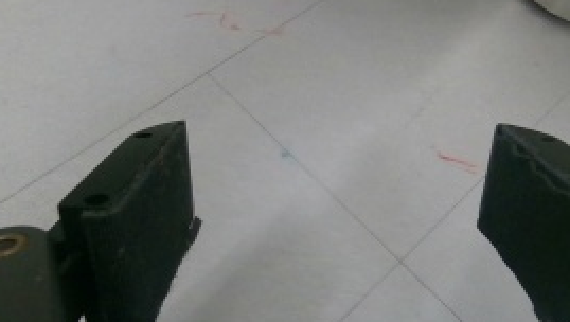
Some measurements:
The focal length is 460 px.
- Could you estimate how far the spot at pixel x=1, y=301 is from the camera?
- Depth: 63mm.
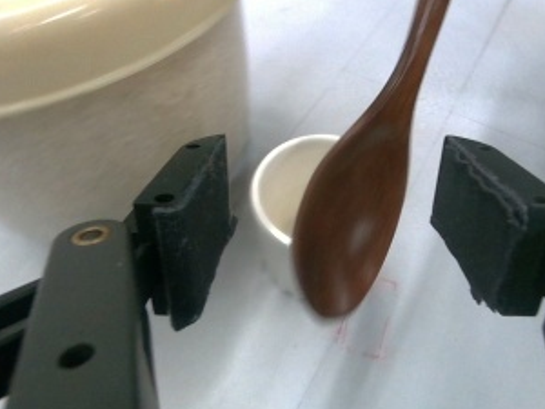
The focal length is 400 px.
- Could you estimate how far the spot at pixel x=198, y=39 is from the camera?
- Depth: 158mm.
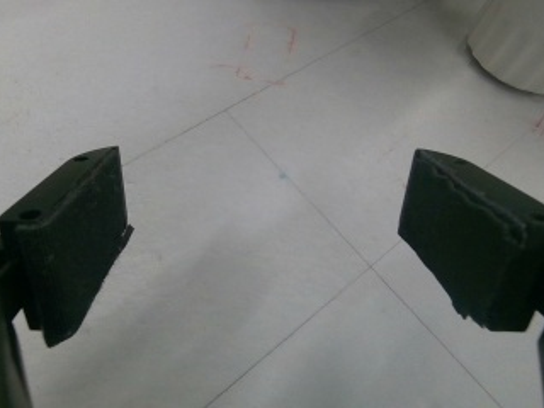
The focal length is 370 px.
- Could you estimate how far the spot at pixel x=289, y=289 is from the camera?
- Depth: 136mm.
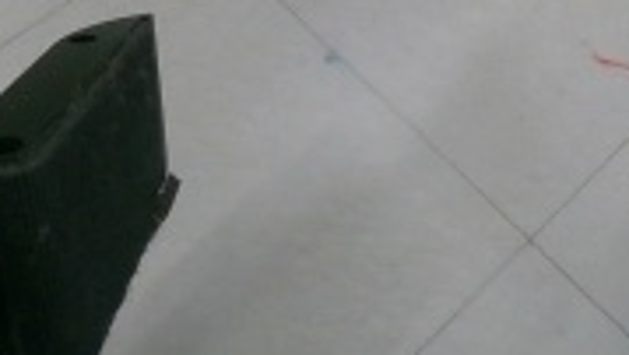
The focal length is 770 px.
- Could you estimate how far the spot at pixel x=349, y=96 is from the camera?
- Depth: 144mm.
